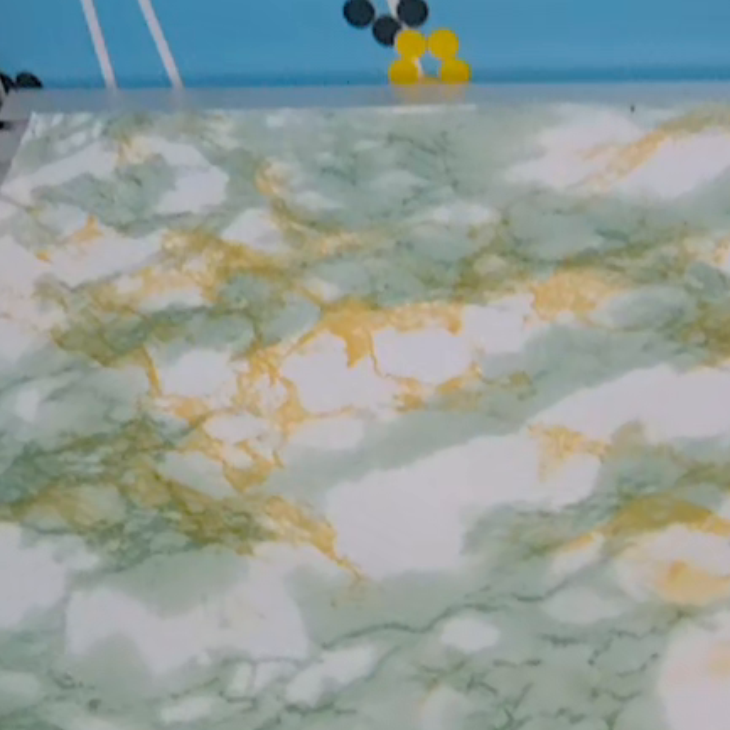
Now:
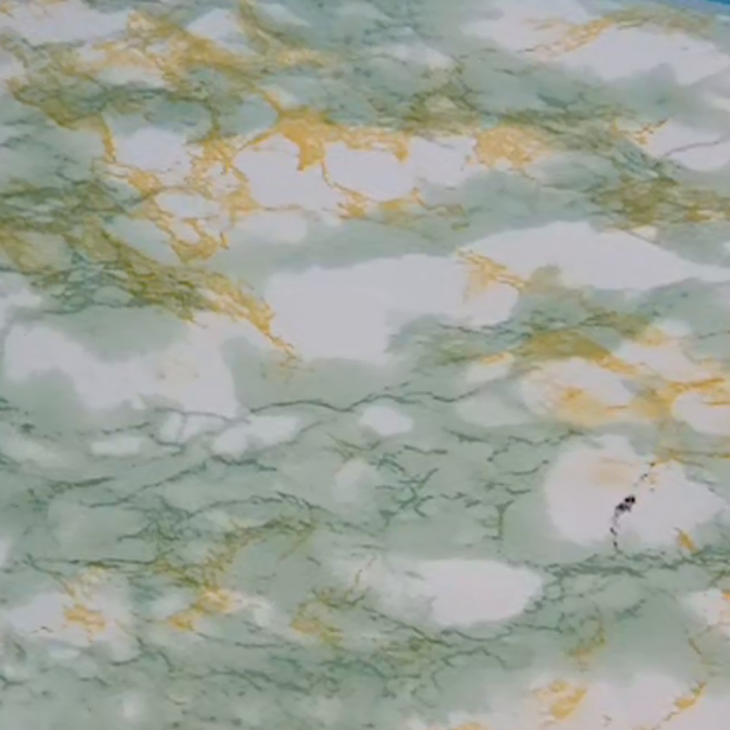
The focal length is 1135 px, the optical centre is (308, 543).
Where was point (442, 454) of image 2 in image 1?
[536, 664]
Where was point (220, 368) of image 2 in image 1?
[285, 603]
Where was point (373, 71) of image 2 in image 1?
[415, 242]
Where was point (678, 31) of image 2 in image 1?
out of view
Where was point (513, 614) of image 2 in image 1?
out of view
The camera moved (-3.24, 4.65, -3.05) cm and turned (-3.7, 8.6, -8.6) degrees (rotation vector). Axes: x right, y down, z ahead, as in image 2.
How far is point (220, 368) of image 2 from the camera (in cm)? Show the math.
In image 1: (285, 603)
Lens distortion: small, but non-square pixels can throw off triangulation
Estimated depth ≈ 39.9 cm
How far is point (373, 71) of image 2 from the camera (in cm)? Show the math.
In image 1: (415, 242)
Lens distortion: small, but non-square pixels can throw off triangulation
Estimated depth ≈ 47.9 cm
